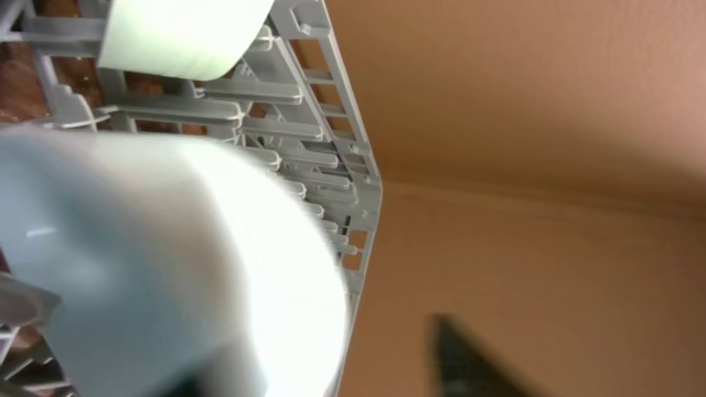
From the viewpoint of this photo, the grey pegged dishwasher rack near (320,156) is 43.4 centimeters away.
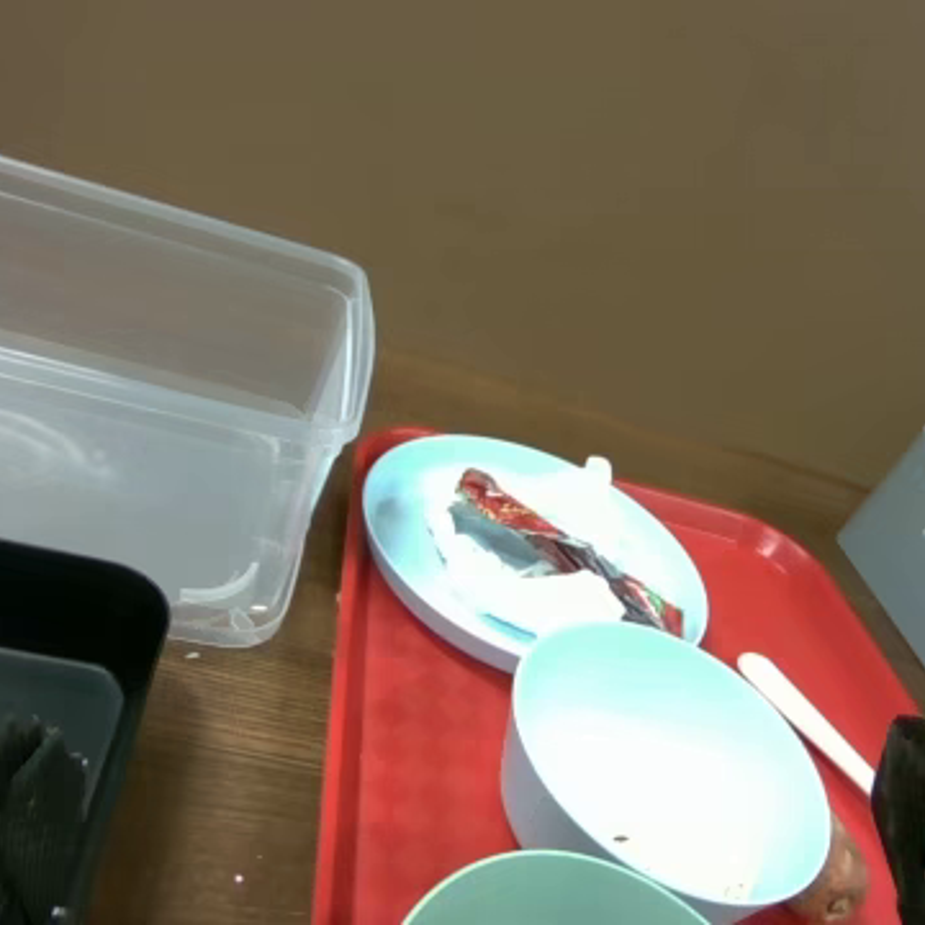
From the viewpoint of this photo, the small white bowl near (661,774) is 31.8 centimeters away.
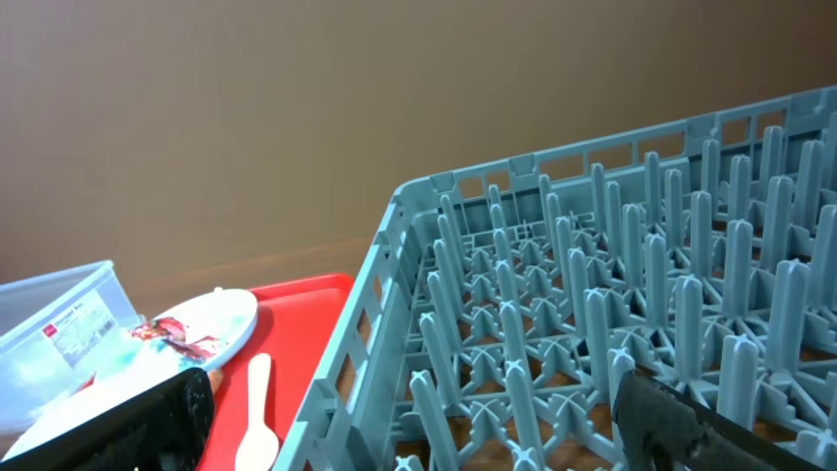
From the viewpoint of this photo, the grey pegged dishwasher rack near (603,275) is 38.7 centimeters away.
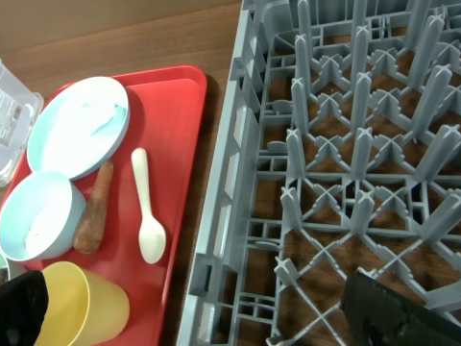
From the viewpoint of this photo, the grey pegged dishwasher rack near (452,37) is 32.1 centimeters away.
